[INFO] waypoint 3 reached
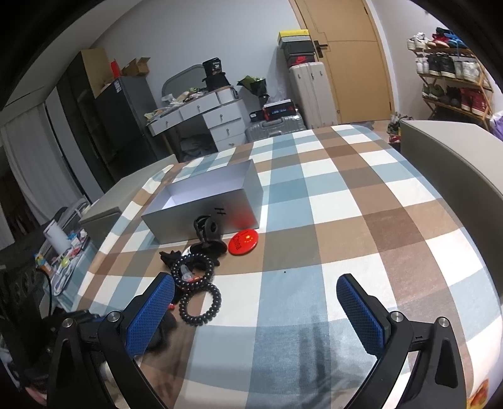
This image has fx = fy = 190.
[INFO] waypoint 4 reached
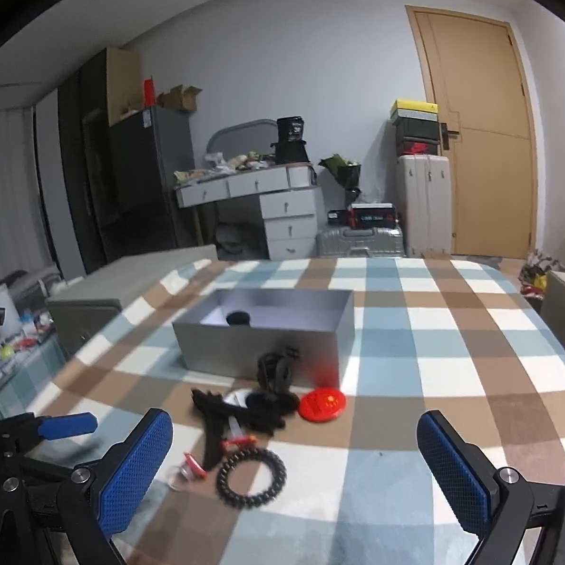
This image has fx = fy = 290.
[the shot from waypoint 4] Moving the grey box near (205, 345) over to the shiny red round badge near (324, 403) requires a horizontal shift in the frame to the right.
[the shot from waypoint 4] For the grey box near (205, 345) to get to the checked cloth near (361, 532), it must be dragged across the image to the right.
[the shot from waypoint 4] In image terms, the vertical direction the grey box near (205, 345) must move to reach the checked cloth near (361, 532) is down.
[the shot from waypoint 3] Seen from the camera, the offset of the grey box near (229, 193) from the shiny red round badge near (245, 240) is 0.018 m to the left, 0.057 m up and 0.012 m back.
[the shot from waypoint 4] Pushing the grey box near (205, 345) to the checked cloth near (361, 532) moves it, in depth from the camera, closer
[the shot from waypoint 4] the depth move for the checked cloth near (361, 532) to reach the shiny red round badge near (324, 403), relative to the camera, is farther
